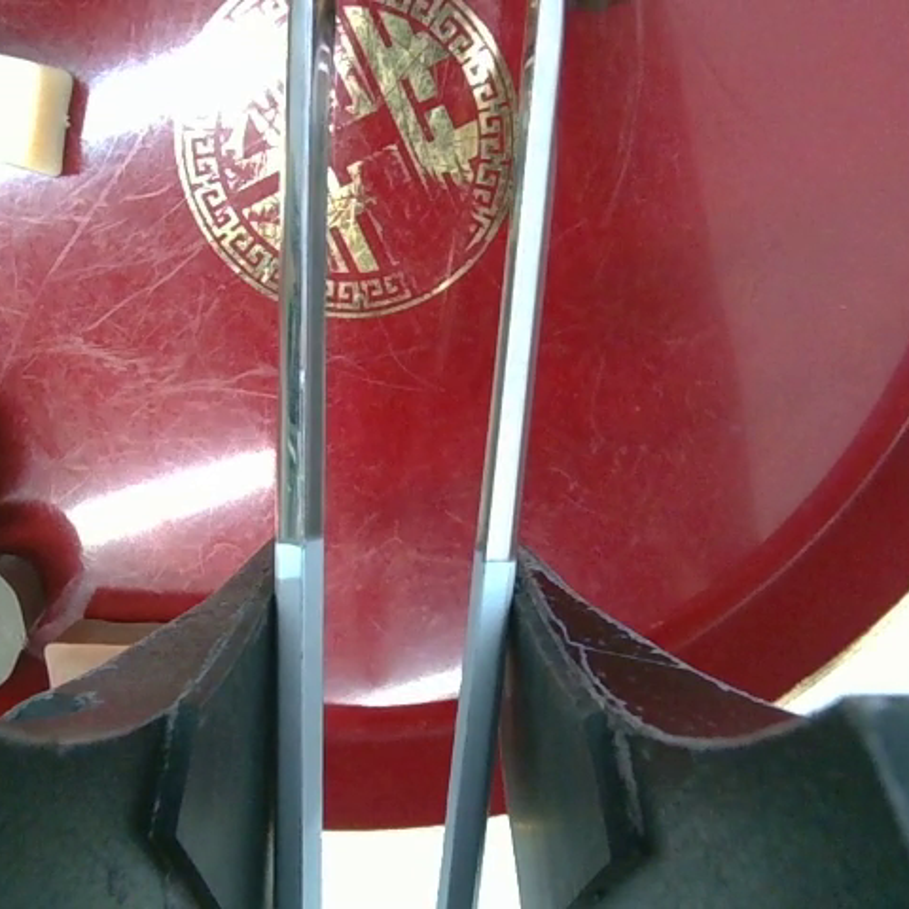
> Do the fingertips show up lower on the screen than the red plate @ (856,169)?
yes
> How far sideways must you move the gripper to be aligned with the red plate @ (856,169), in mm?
right by 97 mm
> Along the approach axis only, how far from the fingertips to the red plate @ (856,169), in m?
around 0.073 m
